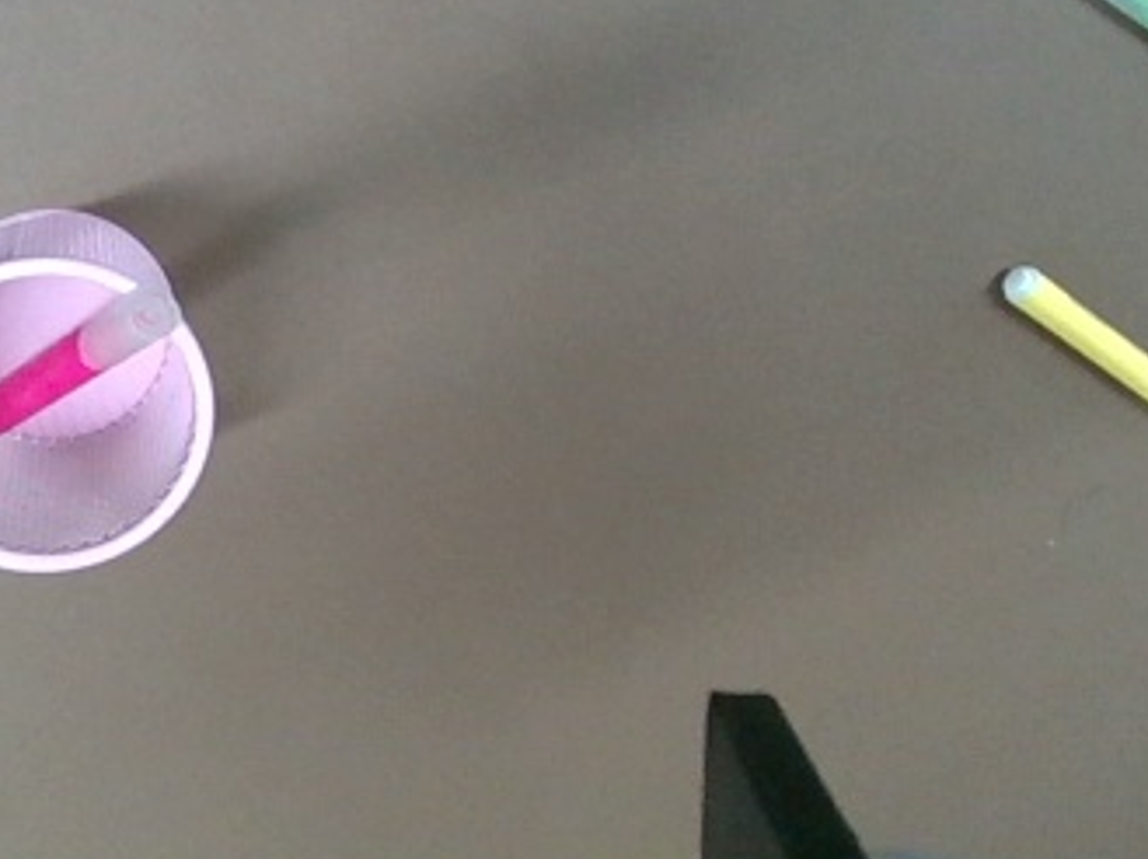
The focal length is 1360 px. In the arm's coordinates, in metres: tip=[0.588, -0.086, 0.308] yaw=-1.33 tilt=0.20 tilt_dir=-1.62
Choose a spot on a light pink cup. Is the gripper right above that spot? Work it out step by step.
Light pink cup: pixel (71, 490)
Where the gripper would land: (203, 364)
Gap right in the image: about -0.040 m
Gap up in the image: about -0.049 m
Image right, in the arm's axes = (cos(yaw), sin(yaw)) = (cos(-1.33), sin(-1.33)) = (0.238, -0.971)
Image up, in the arm's axes = (-sin(yaw), cos(yaw)) = (0.971, 0.238)
Move = gap right * image right + gap up * image up = -0.040 * (0.238, -0.971) + (-0.049) * (0.971, 0.238) = (-0.057, 0.027) m
Goal = tip + move = (0.588, -0.086) + (-0.057, 0.027) = (0.531, -0.059) m
Length of the move = sqrt((-0.057)^2 + 0.027^2) = 0.063 m
Lined up (within 0.02 m)? 0.063 >= 0.02, so no
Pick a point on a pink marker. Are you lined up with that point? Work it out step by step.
Pink marker: pixel (130, 322)
Where the gripper would land: (203, 364)
Gap right in the image: about -0.019 m
Gap up in the image: about 0.015 m
Image right, in the arm's axes = (cos(yaw), sin(yaw)) = (cos(-1.33), sin(-1.33)) = (0.238, -0.971)
Image up, in the arm's axes = (-sin(yaw), cos(yaw)) = (0.971, 0.238)
Move = gap right * image right + gap up * image up = -0.019 * (0.238, -0.971) + 0.015 * (0.971, 0.238) = (0.010, 0.022) m
Goal = tip + move = (0.588, -0.086) + (0.010, 0.022) = (0.598, -0.064) m
Length of the move = sqrt(0.010^2 + 0.022^2) = 0.024 m
Lined up (within 0.02 m)? 0.024 >= 0.02, so no
